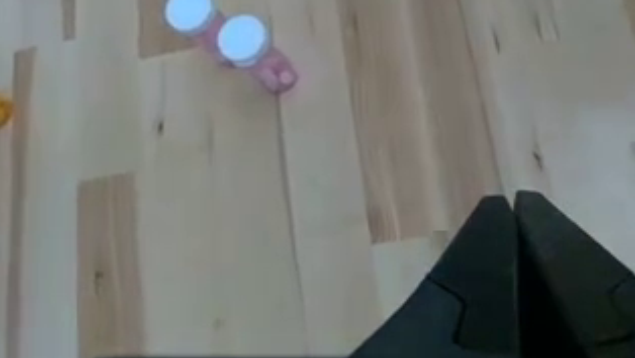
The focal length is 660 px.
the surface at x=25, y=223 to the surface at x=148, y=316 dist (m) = 0.103
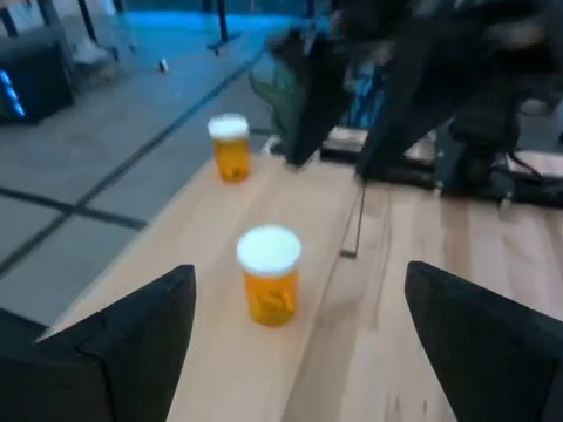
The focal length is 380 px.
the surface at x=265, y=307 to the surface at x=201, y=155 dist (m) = 2.297
